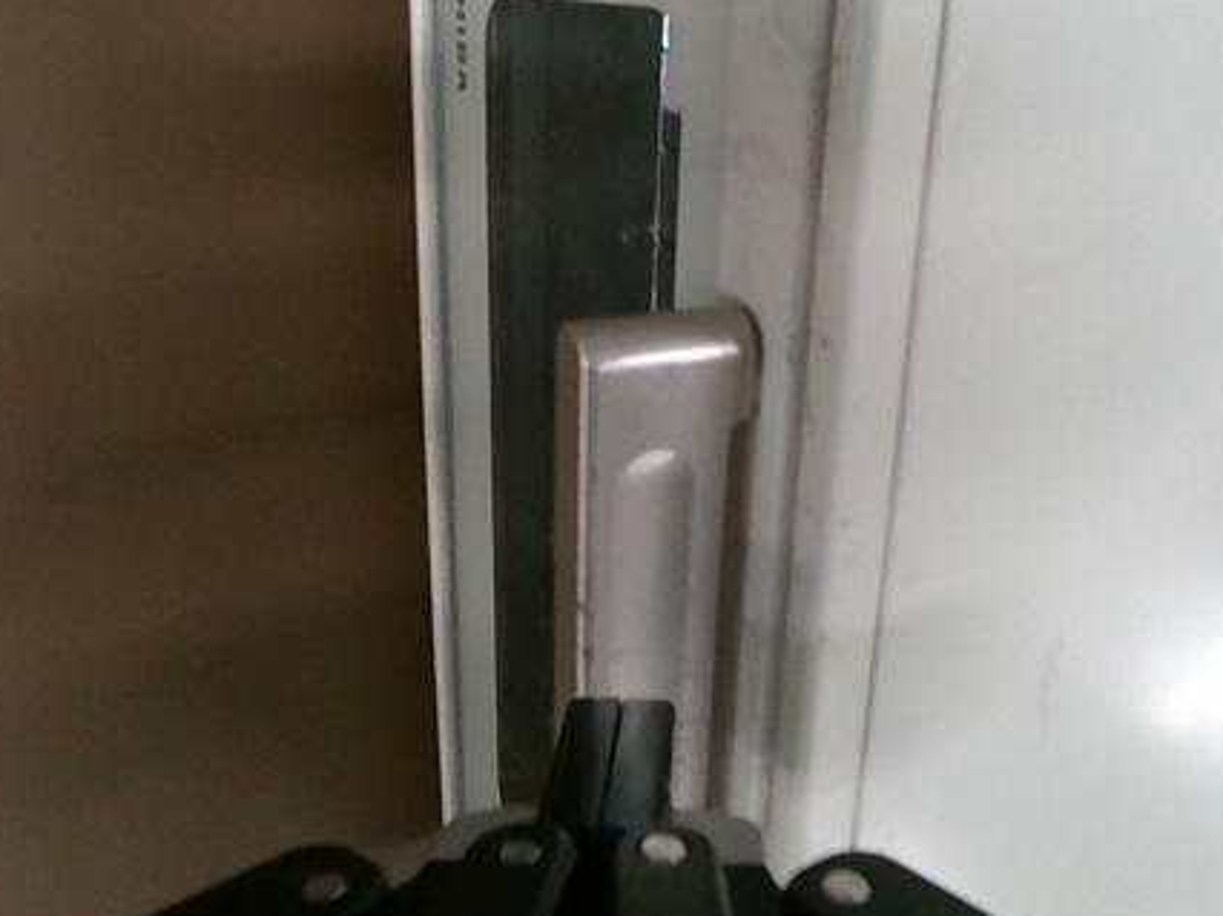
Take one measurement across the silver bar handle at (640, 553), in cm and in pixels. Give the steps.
Physical span ≈ 2.5 cm
Edges: (557, 552), (720, 555)
Span in the image = sqrt((720 - 557)^2 + (555 - 552)^2) = 163 px
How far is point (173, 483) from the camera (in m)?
0.307
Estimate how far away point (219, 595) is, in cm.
32.3
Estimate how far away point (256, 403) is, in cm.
31.3
